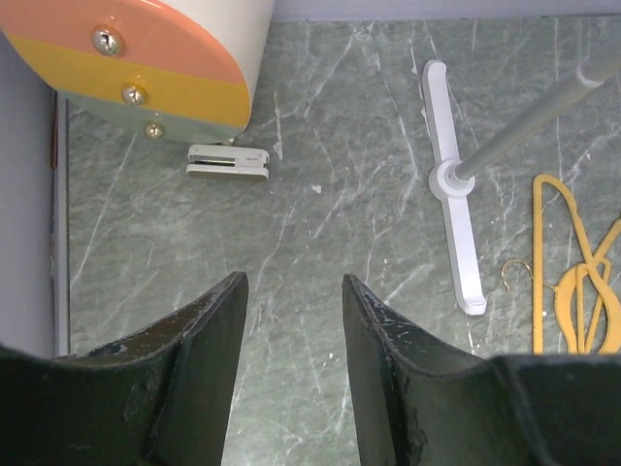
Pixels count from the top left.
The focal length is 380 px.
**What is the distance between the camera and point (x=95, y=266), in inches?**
18.6

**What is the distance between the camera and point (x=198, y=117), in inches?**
16.8

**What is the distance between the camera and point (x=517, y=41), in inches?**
24.6

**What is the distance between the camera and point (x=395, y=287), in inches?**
20.2

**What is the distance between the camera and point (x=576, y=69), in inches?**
12.1

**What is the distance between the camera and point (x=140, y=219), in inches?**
19.3

